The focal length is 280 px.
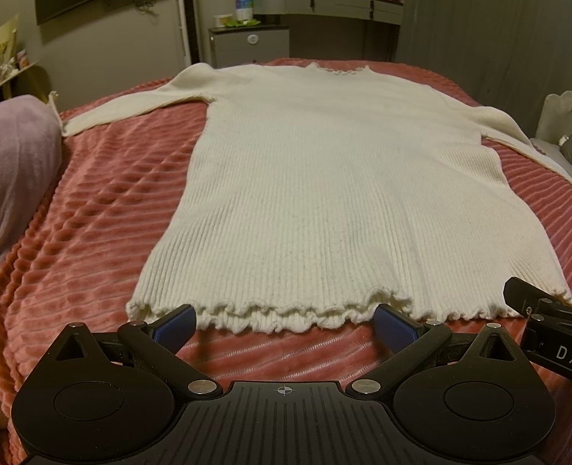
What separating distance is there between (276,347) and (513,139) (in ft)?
1.709

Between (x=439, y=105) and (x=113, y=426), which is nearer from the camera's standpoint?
(x=113, y=426)

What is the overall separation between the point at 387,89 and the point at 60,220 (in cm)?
53.0

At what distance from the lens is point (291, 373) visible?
14.9 cm

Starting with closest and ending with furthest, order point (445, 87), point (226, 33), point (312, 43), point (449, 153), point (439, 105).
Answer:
point (449, 153), point (439, 105), point (445, 87), point (226, 33), point (312, 43)

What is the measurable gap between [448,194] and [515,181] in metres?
0.144

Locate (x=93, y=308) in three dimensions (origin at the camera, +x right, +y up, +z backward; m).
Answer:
(-0.143, -0.056, -0.165)

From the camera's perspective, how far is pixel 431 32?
1.078m

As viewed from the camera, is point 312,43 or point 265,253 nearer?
point 265,253

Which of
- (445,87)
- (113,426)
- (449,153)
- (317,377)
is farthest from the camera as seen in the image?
(445,87)

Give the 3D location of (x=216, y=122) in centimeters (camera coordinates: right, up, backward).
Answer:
(-8.6, 13.6, -31.9)

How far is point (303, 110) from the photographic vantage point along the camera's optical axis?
35.0 centimetres

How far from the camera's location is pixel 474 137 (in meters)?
0.335

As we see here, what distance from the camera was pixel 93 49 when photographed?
3.688 ft

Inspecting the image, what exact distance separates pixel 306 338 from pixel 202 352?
6.5 cm

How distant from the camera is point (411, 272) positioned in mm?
184

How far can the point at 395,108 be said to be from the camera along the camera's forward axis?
37.4cm

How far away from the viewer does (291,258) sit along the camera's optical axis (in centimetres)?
19.3

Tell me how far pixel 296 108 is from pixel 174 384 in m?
0.361

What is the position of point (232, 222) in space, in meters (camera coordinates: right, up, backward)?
(-0.042, 0.008, -0.214)

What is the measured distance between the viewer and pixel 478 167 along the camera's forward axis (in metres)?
0.275

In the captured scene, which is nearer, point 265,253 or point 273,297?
point 273,297

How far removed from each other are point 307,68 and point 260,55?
37.13 inches
